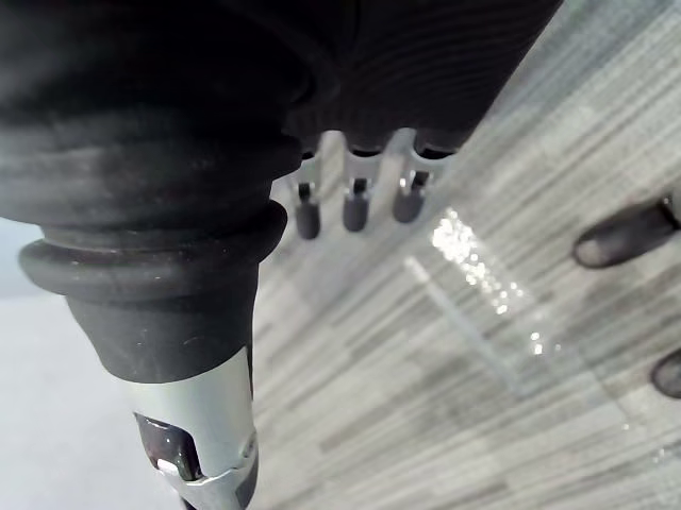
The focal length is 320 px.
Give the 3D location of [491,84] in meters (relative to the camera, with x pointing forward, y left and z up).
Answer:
(0.090, -0.045, 0.052)

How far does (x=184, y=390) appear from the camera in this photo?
66mm

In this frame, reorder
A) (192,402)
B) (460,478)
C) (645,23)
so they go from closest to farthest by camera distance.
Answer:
1. (192,402)
2. (645,23)
3. (460,478)

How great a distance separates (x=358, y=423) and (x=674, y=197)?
0.674 meters

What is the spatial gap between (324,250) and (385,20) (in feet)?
2.176

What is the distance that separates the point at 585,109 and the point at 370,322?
1.656ft

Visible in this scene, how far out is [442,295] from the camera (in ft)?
1.992

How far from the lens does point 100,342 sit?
0.204ft

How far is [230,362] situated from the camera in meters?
0.071

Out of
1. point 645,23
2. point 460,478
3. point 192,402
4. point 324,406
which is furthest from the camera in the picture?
point 324,406

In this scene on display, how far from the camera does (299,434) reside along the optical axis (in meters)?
0.820

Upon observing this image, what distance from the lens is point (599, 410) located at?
0.500 metres

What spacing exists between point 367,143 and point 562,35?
57.2cm

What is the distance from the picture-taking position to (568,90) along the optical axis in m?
0.481

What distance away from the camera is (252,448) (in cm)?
8.6

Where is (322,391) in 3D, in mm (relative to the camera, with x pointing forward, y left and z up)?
(767, 21, -290)

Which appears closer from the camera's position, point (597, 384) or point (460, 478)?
point (597, 384)

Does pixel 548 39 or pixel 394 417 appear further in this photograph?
pixel 394 417

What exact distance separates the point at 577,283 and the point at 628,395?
182 mm

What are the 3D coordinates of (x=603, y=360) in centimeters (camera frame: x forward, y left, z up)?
(49.2, -41.7, -13.9)

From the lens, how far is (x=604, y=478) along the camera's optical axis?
503mm

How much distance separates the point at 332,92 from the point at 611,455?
0.691 meters

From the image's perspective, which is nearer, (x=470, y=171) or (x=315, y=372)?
(x=470, y=171)
